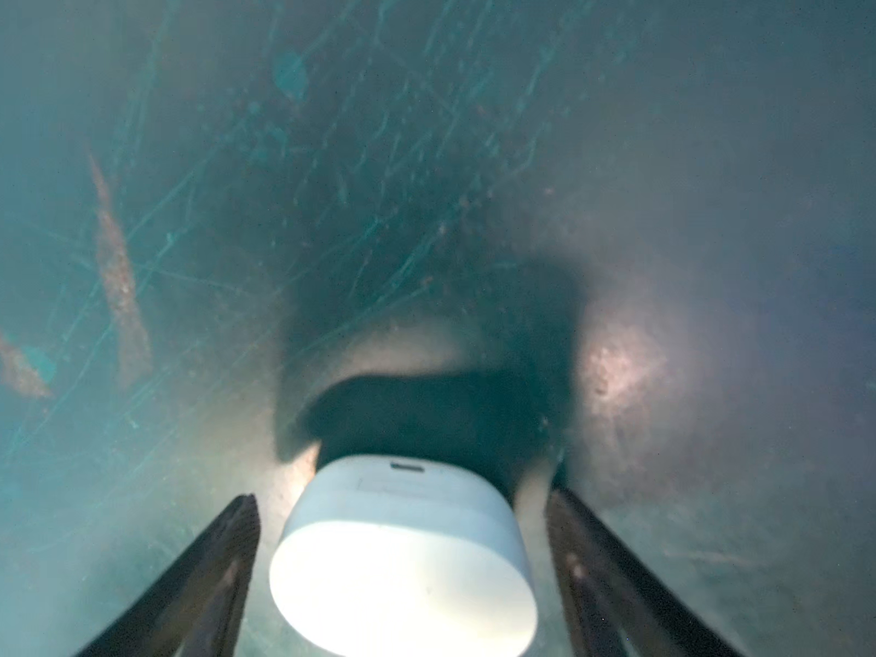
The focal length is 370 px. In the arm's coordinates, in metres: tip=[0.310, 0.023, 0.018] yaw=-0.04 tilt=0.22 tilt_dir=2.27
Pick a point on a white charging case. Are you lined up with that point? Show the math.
White charging case: pixel (401, 557)
Going straight down, the gripper lands at: (389, 510)
Offset right in the image ≈ 0.005 m
Offset up in the image ≈ 0.007 m (as if seen from straight overhead; perspective puts the point's pixel below the landing spot)
Image right, in the arm's axes = (cos(yaw), sin(yaw)) = (cos(-0.04), sin(-0.04)) = (0.999, -0.040)
Image up, in the arm's axes = (-sin(yaw), cos(yaw)) = (0.040, 0.999)
Move = offset right × image right + offset up × image up = 0.005 × (0.999, -0.040) + 0.007 × (0.040, 0.999) = (0.005, 0.007) m
Goal = tip + move = (0.310, 0.023) + (0.005, 0.007) = (0.315, 0.030) m
Length of the move = √(0.005² + 0.007²) = 0.009 m
Lined up (within 0.02 m)? 0.009 < 0.02, so yes
